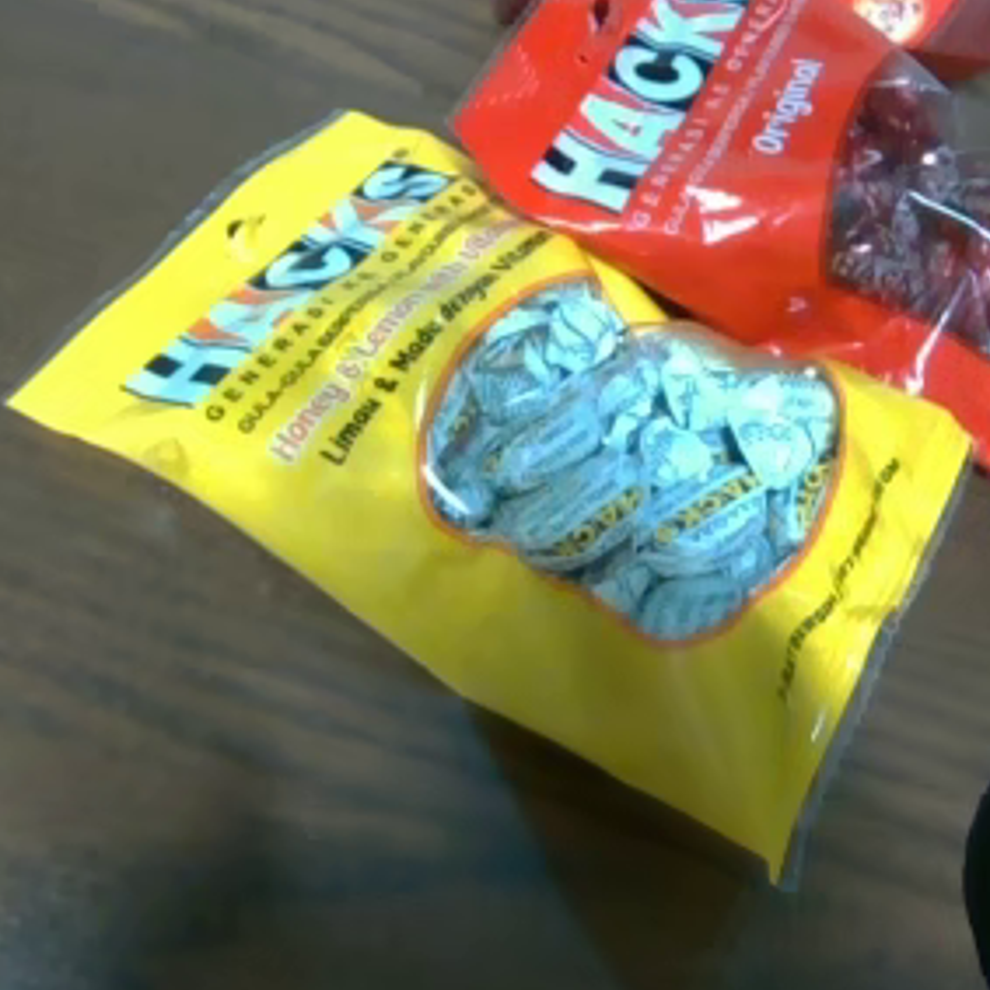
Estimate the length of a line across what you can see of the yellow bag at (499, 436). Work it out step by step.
True span ≈ 16.0 cm
Opposite edges: (170, 245), (876, 654)
Span in pixels = √((876 - 170)² + (654 - 245)²) = 816 px
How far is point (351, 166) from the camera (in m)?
0.244
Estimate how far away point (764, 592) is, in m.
0.185
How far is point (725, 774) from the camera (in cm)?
17.9
